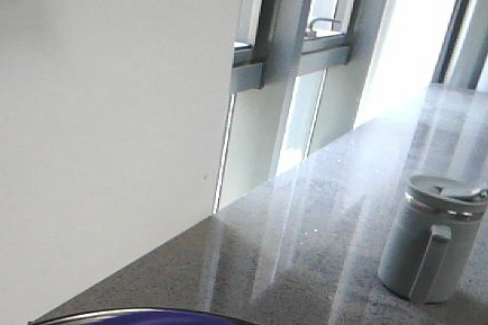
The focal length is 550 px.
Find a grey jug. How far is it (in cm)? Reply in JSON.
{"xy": [439, 219], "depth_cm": 59.0}
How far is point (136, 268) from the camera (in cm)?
63.3
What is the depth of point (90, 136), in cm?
49.7
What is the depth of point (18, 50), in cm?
39.5
